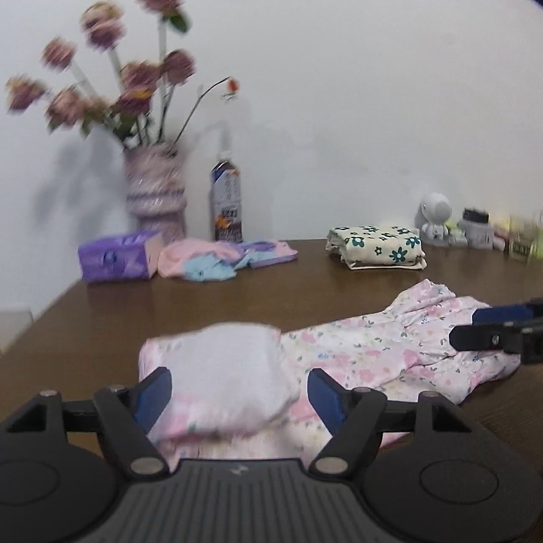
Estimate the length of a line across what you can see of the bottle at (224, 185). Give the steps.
True size ≈ 5.9 cm
Edge pixels: (212, 186), (240, 185)
Size in pixels = √((240 − 212)² + (186 − 185)²) = 28 px
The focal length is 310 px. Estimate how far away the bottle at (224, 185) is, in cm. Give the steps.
Depth = focal length × true size / size in pixels = 310 × 5.9 / 28 = 65.3 cm
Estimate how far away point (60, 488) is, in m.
0.045
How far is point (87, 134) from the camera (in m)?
0.473
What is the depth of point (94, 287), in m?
0.513
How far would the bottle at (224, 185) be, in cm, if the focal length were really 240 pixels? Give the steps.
Depth = focal length × true size / size in pixels = 240 × 5.9 / 28 = 50.6 cm
